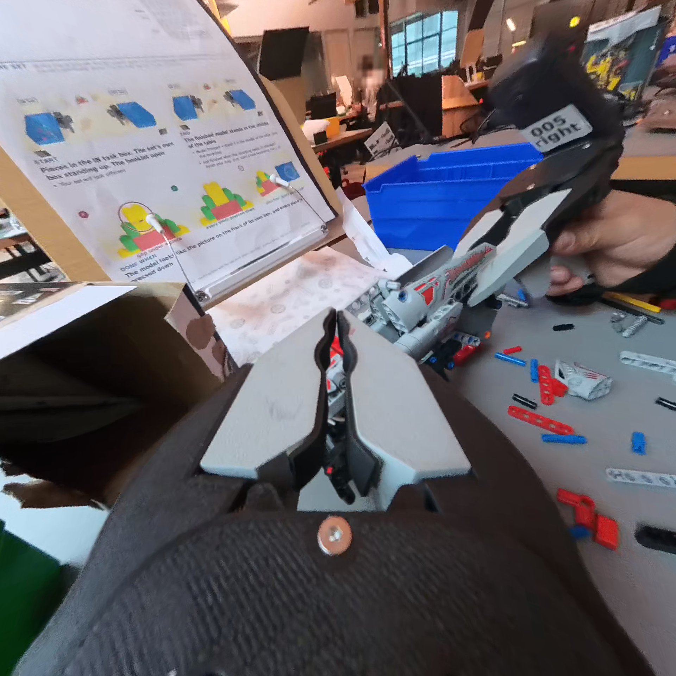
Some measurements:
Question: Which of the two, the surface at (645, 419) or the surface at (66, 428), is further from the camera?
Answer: the surface at (66, 428)

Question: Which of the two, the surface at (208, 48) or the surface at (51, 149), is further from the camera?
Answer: the surface at (208, 48)

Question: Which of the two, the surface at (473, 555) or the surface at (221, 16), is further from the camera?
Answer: the surface at (221, 16)

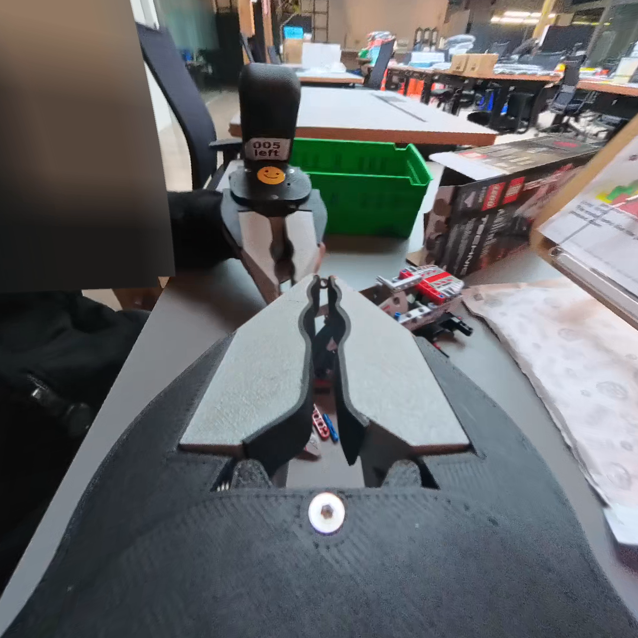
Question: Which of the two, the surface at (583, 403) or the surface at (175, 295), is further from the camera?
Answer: the surface at (175, 295)

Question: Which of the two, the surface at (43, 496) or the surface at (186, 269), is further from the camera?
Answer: the surface at (186, 269)

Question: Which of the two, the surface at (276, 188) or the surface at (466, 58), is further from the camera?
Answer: the surface at (466, 58)

